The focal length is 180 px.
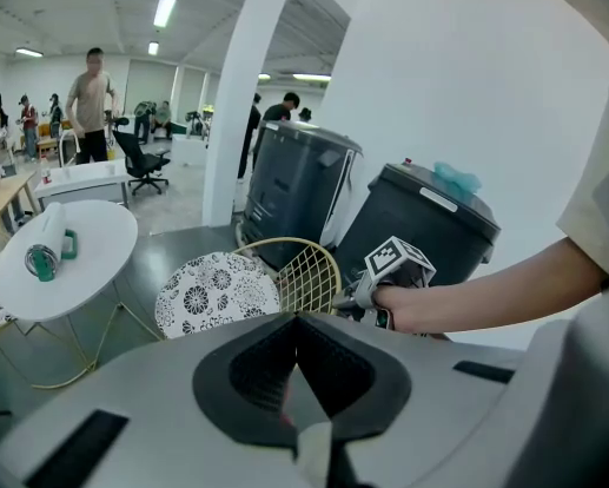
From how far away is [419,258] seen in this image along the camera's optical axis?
9.94 inches

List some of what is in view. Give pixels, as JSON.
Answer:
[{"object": "chair", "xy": [217, 290]}]

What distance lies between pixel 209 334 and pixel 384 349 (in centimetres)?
7.9

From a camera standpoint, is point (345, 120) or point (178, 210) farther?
point (178, 210)

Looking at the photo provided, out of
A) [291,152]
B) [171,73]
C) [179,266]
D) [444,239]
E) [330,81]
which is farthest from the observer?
[171,73]

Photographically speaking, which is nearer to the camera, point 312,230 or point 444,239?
point 444,239

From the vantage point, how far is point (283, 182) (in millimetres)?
997

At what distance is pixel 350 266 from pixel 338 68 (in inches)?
71.56

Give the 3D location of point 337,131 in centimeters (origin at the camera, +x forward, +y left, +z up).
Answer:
(142.5, -31.2, 102.2)

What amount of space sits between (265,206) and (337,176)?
0.510 metres

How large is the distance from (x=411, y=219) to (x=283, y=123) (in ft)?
2.789

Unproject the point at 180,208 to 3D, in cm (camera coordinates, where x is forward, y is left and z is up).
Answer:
(206.7, 166.7, 45.1)

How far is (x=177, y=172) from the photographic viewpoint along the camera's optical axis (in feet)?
9.344

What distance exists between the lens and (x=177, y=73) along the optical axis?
10.162ft

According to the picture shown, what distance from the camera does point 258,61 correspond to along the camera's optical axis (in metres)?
0.868

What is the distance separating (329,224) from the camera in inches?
52.38

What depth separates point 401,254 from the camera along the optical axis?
24.9cm

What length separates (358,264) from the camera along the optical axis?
31.90 inches
